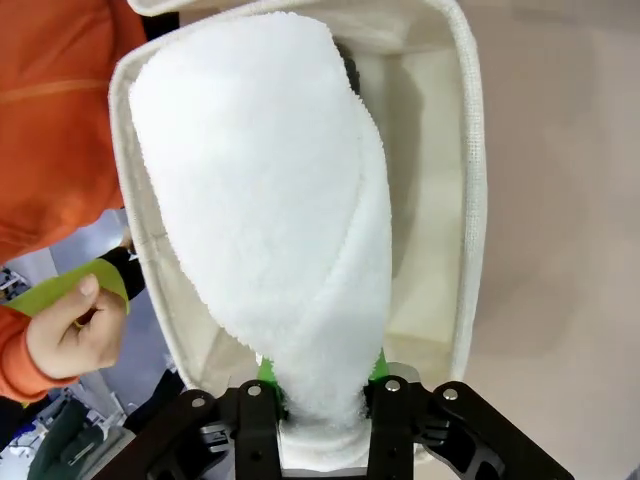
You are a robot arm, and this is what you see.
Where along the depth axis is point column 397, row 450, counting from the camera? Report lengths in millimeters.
About 88 mm from the camera.
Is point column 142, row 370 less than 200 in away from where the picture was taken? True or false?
True
